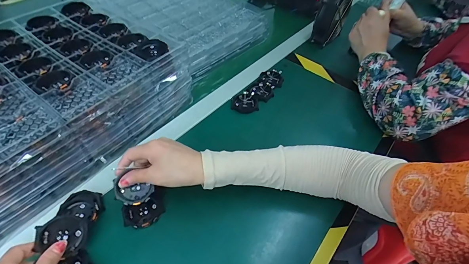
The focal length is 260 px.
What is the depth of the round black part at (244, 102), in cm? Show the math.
Edges: (231, 103), (258, 103)
Actual span ≈ 5.4 cm
Span in pixels = 258 − 231 = 27 px
Depth = focal length × actual span / span in pixels = 260 × 5.4 / 27 = 52.0 cm
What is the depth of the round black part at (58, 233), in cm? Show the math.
Edges: (35, 235), (87, 235)
Actual span ≈ 6.4 cm
Span in pixels = 87 − 35 = 52 px
Depth = focal length × actual span / span in pixels = 260 × 6.4 / 52 = 32.0 cm
